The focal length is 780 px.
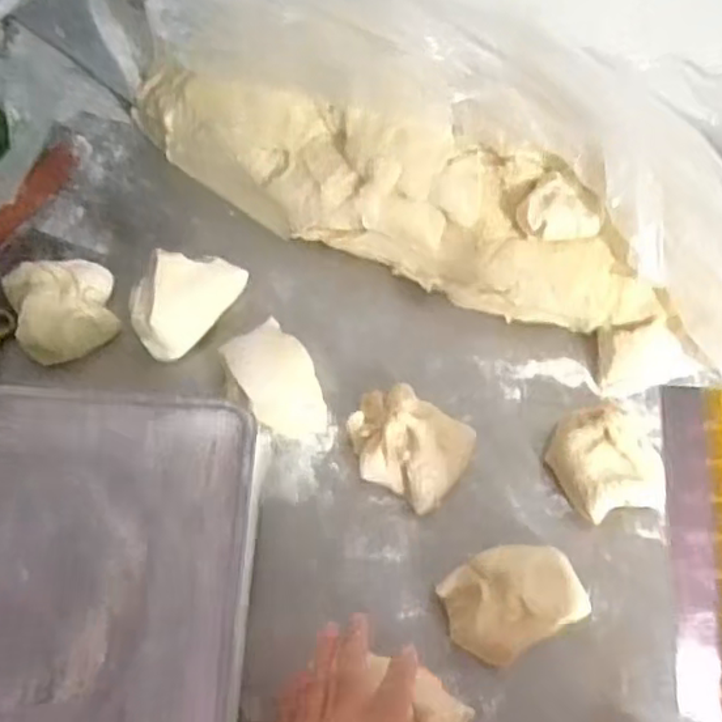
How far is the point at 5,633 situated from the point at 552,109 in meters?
0.537

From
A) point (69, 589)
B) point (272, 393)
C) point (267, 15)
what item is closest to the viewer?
point (69, 589)

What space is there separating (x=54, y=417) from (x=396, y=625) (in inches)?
10.72

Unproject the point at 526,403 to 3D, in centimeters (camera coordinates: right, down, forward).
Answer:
(13.6, 3.5, 63.8)

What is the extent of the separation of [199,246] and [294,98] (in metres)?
0.153

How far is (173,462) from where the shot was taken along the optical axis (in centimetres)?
48.5

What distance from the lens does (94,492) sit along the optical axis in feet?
1.553

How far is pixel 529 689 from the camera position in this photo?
21.01 inches

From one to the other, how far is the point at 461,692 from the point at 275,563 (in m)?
0.155

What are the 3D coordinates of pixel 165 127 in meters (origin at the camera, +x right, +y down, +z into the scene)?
(-0.179, -0.214, 0.713)

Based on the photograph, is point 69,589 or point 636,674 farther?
point 636,674

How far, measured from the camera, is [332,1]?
0.678 meters

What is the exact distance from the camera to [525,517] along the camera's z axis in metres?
0.587

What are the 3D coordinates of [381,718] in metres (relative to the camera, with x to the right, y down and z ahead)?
(0.011, 0.195, 0.424)

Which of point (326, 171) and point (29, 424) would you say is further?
point (326, 171)

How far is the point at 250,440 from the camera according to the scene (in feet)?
1.588

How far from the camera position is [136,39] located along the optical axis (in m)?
0.708

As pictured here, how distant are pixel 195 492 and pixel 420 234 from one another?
299 millimetres

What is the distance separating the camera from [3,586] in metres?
0.439

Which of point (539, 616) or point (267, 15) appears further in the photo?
point (267, 15)

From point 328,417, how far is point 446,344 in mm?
121

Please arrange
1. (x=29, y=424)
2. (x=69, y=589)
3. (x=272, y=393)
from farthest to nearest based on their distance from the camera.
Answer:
1. (x=272, y=393)
2. (x=29, y=424)
3. (x=69, y=589)

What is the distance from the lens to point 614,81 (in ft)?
1.987
